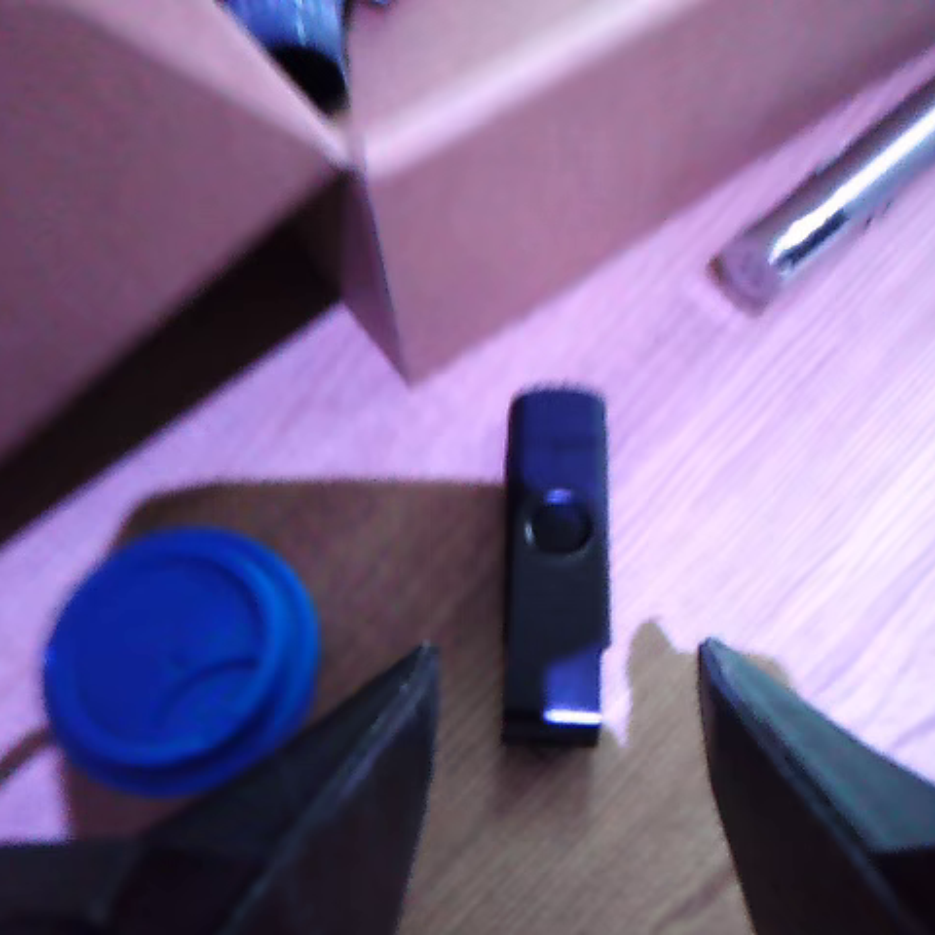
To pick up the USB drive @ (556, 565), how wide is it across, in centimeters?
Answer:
About 1.9 centimeters.
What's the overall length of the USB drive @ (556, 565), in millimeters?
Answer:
About 69 millimeters.
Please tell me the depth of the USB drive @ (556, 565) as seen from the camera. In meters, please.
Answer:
About 0.160 meters.
